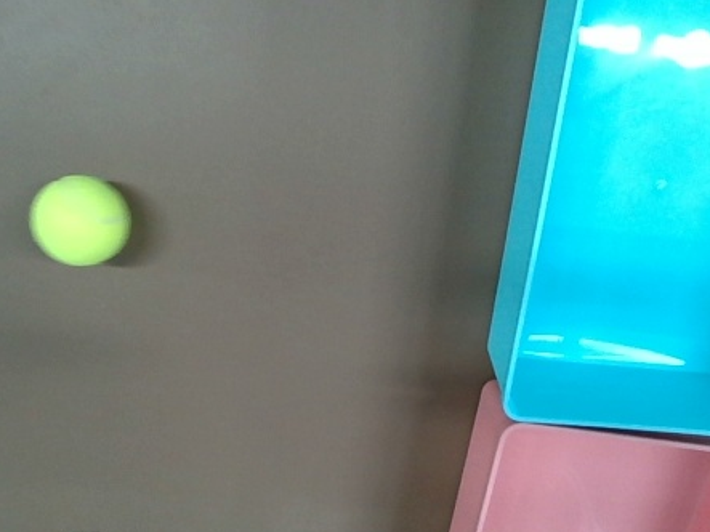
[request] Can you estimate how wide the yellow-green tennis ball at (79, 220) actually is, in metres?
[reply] 0.072 m
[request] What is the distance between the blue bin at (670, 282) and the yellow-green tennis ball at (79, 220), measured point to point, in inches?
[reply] 18.2 in
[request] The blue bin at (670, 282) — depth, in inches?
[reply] 19.7 in
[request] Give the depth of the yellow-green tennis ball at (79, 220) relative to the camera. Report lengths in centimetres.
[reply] 44.6 cm
